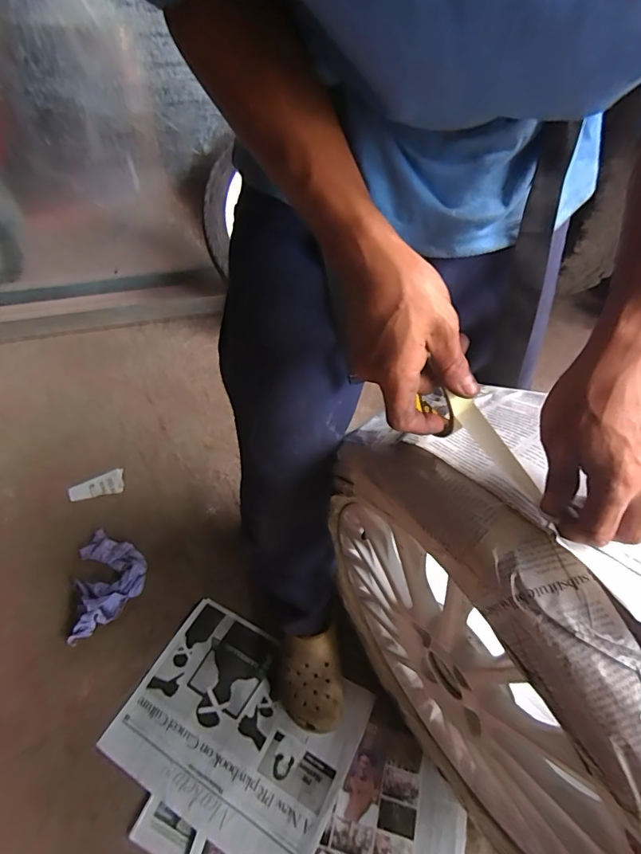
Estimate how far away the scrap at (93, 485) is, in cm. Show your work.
Edges: (68, 498), (123, 478)
Actual size ≈ 14.2 cm
Apparent size = sqrt((123 - 68)^2 + (498 - 478)^2) = 59 px
Focal length ≈ 450 px
Distance from the camera = focal length * actual size / apparent size = 450 * 14.2 / 59 = 108.3 cm
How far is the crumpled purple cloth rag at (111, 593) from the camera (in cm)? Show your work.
Edges: (100, 530), (83, 639)
Actual size ≈ 22.5 cm
Apparent size = sqrt((100 - 83)^2 + (639 - 530)^2) = 110 px
Distance from the camera = focal length * actual size / apparent size = 450 * 22.5 / 110 = 92.0 cm
